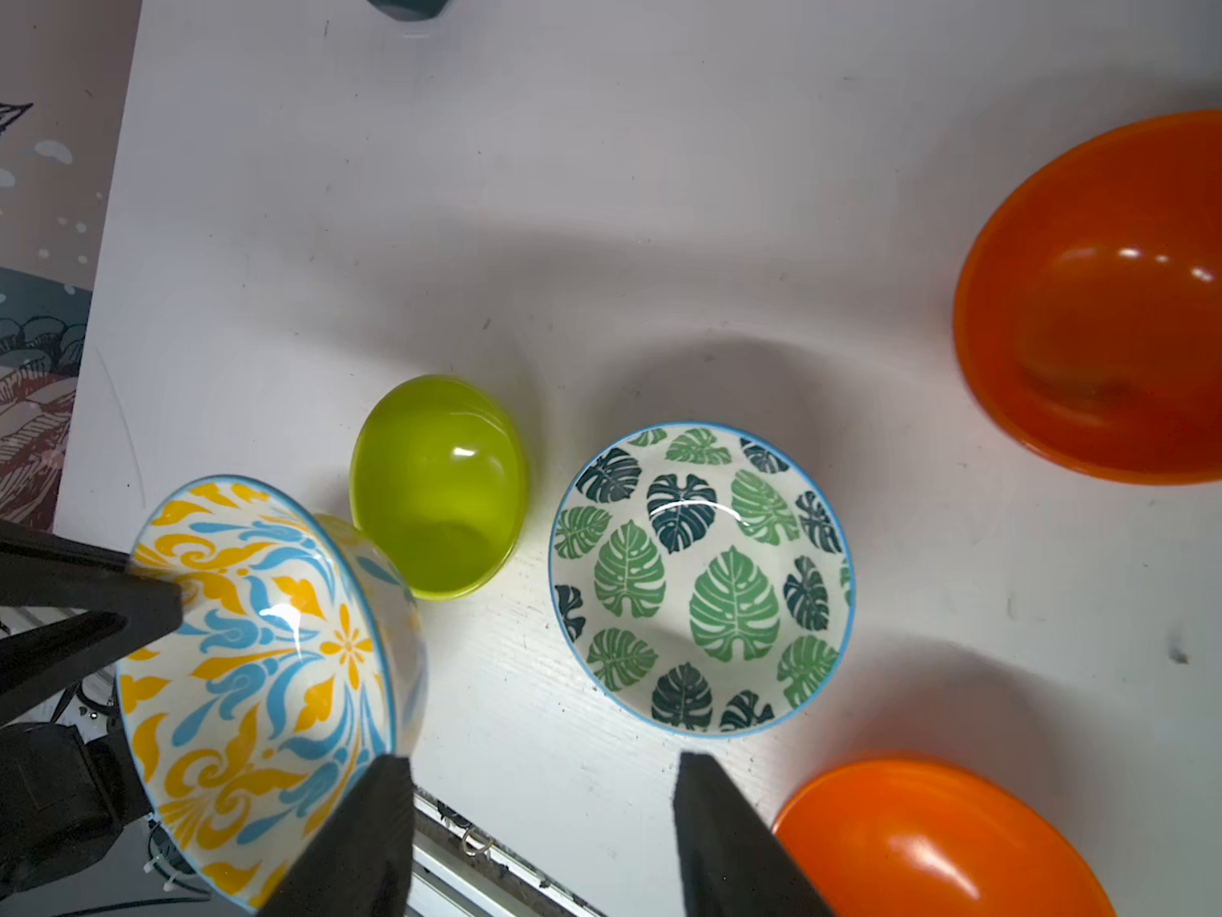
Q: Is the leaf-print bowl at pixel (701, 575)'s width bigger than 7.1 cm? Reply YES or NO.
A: YES.
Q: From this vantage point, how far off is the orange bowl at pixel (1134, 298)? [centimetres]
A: 21.1 cm.
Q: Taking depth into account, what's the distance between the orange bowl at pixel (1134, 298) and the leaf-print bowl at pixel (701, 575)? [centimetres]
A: 19.6 cm.
